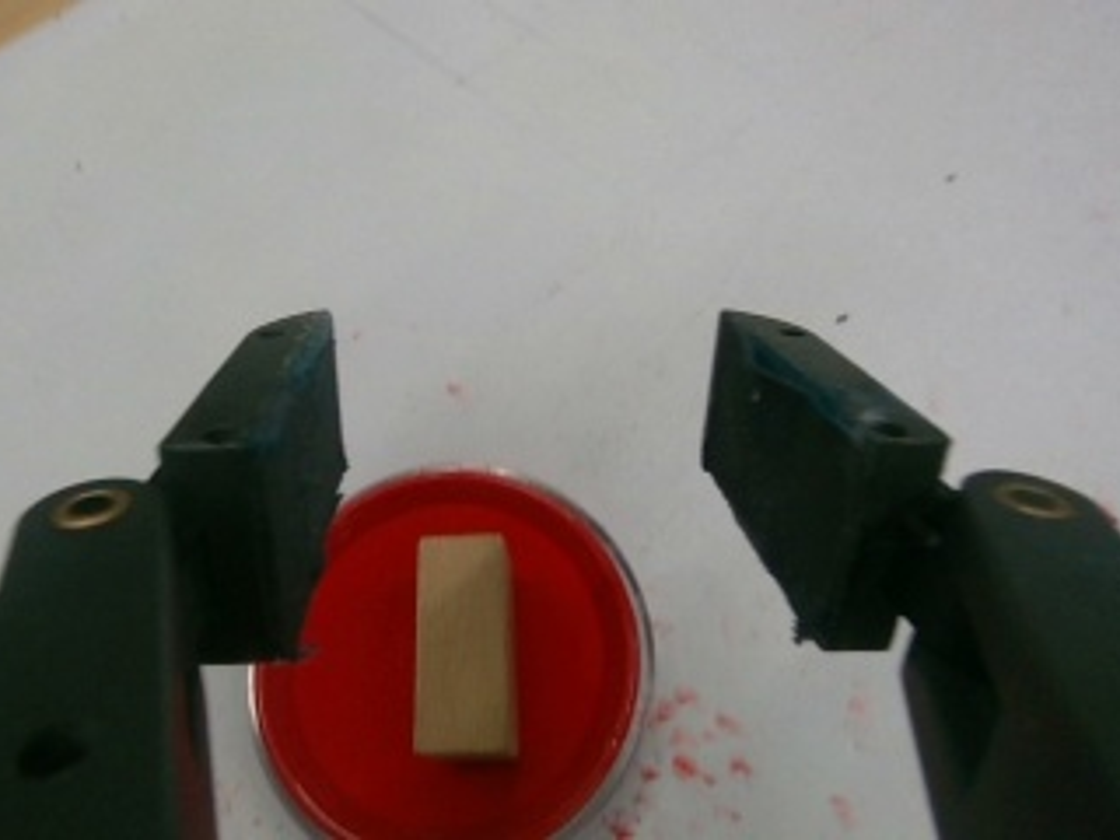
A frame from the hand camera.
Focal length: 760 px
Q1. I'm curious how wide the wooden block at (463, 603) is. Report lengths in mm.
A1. It measures about 18 millimetres.

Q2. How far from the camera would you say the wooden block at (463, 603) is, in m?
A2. About 0.145 metres from the camera.

